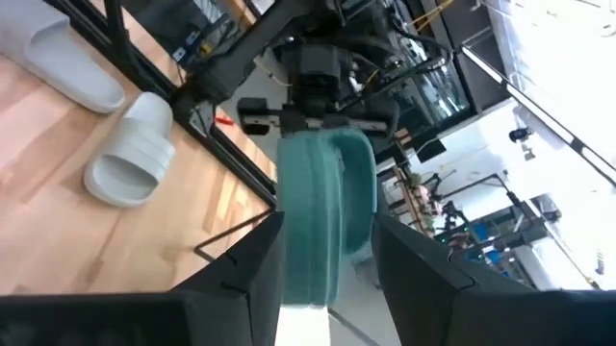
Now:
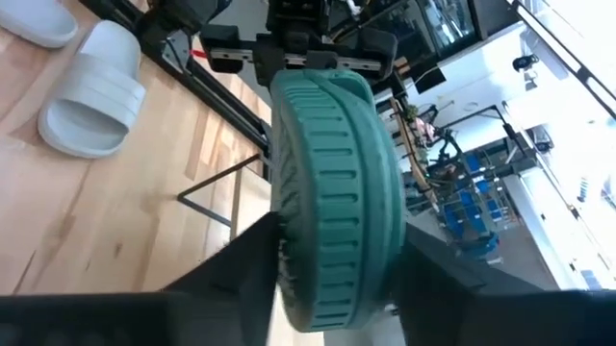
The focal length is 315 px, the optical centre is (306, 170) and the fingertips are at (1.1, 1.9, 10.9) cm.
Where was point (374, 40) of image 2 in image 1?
[380, 105]
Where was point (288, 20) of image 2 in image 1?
[308, 92]
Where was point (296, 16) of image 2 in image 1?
[315, 88]
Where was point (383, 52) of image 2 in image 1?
[388, 114]
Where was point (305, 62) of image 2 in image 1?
[322, 124]
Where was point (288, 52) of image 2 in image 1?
[308, 116]
